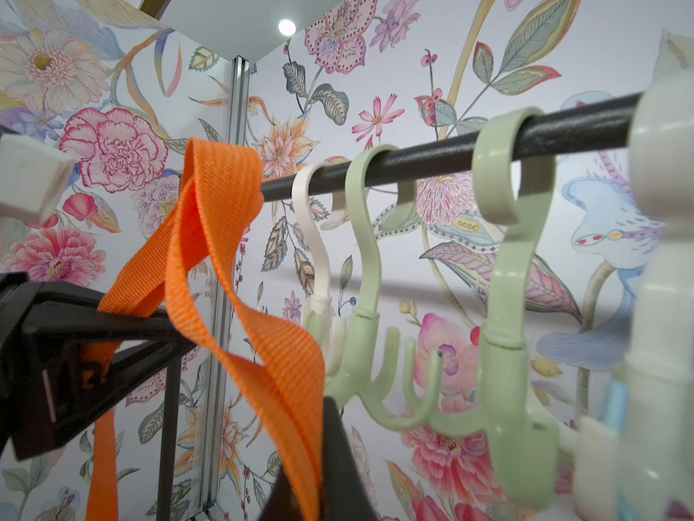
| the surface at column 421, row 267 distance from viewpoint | 38.4 centimeters |
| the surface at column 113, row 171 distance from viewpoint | 48.5 centimeters |
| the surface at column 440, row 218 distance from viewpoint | 37.3 centimeters |
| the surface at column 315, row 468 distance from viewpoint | 6.8 centimeters |
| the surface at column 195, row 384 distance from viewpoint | 61.5 centimeters |
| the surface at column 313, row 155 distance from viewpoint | 51.6 centimeters |
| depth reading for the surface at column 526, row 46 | 32.3 centimeters |
